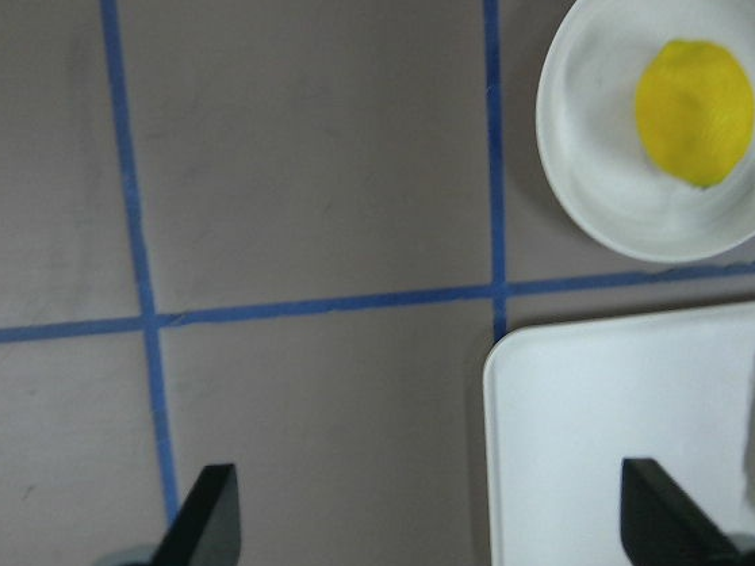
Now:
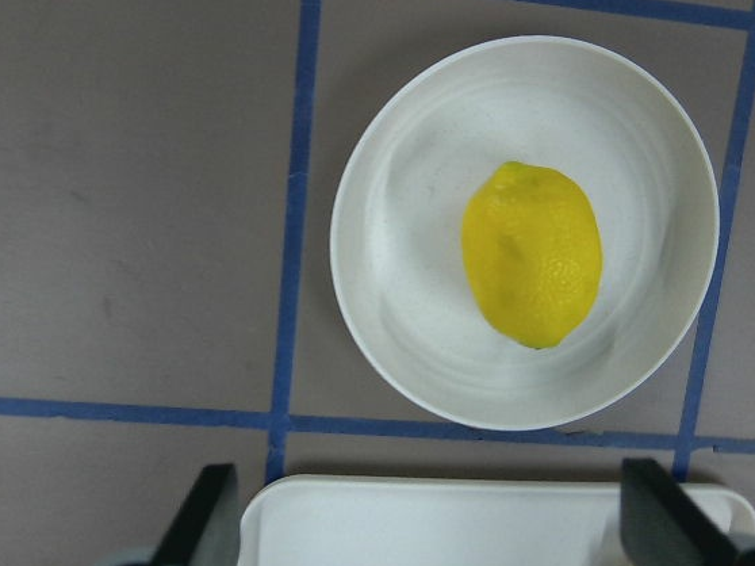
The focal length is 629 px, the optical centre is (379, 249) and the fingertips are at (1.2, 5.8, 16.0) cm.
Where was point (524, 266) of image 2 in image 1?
[702, 113]
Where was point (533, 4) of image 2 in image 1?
out of view
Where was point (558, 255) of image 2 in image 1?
[726, 101]
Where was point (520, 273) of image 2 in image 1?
[699, 119]
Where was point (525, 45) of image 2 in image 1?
out of view
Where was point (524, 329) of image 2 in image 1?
[701, 167]
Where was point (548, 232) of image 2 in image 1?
[717, 83]
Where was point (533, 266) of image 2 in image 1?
[709, 112]
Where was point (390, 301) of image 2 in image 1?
[577, 176]
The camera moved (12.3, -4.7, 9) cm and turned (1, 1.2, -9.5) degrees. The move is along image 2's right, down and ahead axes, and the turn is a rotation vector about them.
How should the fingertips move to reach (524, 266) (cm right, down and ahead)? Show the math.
In image 1: (702, 113)
Lens distortion: small
With the camera's turn undone = (702, 113) rotated by (-1, -1.2, 9.5) degrees = (701, 179)
Disparity in x = 701 − 524 = 177 px
Pixels from centre = 701 − 379 = 322 px
Depth = (focal length × move right − pixels from centre × move ahead) / disparity = (629 × 12.3 − 322 × 9) / 177 = (7736.7 − 2898) / 177 = 4838.7 / 177 = 27.3 cm
Right of the camera = (x − centre x) × depth / focal length = (524 − 379) × 27.3 / 629 = 6.3 cm
Down from the camera = (y − centre y) × depth / focal length = (266 − 249) × 27.3 / 629 = 0.7 cm
Offset = (right, down, depth) − fingertips = (6.3, 0.7, 27.3) − (1.2, 5.8, 16.0) = (5.1, -5.1, 11.3) cm
Between the fingers? no
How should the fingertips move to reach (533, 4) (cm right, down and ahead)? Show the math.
In image 1: out of view, so can't triangulate
Estimated depth ≈ 31.8 cm
Right of the camera = (x − centre x) × depth / focal length = (533 − 379) × 31.8 / 629 = 7.8 cm
Down from the camera = (y − centre y) × depth / focal length = (4 − 249) × 31.8 / 629 = -12.4 cm
Offset = (right, down, depth) − fingertips = (7.8, -12.4, 31.8) − (1.2, 5.8, 16.0) = (6.6, -18.2, 15.8) cm
Between the fingers? no
